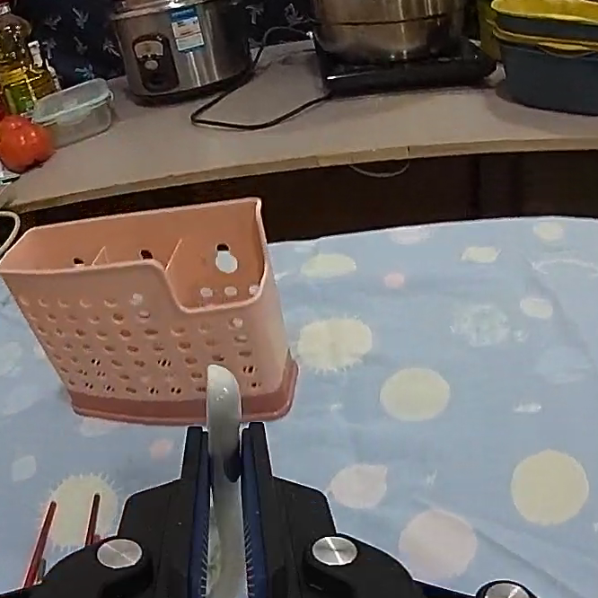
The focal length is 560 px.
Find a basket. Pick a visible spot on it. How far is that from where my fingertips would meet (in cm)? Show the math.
Where the fingertips would meet: pixel (231, 461), depth: about 12.9 cm
Basket: pixel (130, 305), depth: about 35.6 cm
Forward = object depth - fingertip depth = 35.6 - 12.9 = 22.7 cm
Right of the fingertips: about -6.3 cm
Down from the fingertips: about -3.8 cm
Straight-line distance = sqrt(forward^2 + right^2 + down^2) = sqrt(22.7^2 + (-6.3)^2 + (-3.8)^2) = 23.9 cm
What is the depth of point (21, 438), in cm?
44.3
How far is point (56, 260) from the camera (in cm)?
42.6
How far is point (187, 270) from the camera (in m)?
0.399
